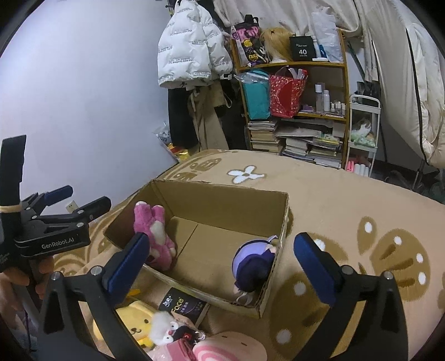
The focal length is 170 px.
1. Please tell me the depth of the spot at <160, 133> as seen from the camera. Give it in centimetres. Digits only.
118.3
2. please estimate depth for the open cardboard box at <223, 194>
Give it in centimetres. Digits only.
25.4
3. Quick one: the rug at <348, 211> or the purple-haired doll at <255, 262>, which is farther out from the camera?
rug
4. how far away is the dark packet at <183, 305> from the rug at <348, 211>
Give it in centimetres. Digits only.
34.9
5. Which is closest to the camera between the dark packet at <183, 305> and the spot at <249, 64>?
dark packet at <183, 305>
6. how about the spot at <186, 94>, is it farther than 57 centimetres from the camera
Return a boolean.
True
